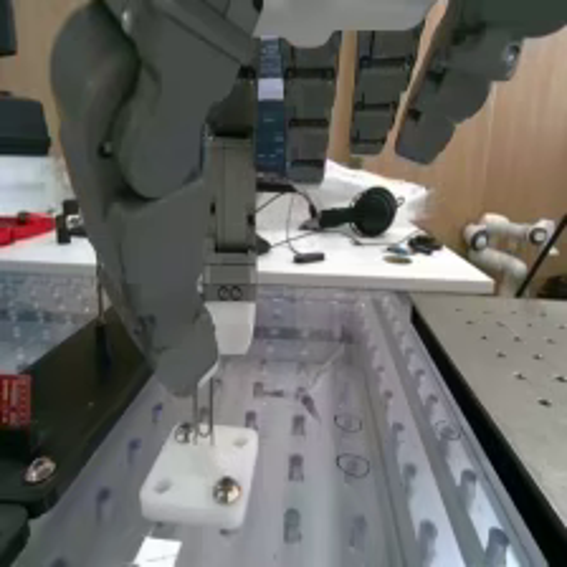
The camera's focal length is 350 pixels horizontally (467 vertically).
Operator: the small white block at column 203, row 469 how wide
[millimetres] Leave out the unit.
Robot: 39
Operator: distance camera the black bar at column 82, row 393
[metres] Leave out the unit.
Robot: 0.180
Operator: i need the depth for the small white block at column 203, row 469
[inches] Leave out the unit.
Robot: 5.5
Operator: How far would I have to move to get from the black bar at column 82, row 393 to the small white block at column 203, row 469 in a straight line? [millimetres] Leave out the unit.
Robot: 85
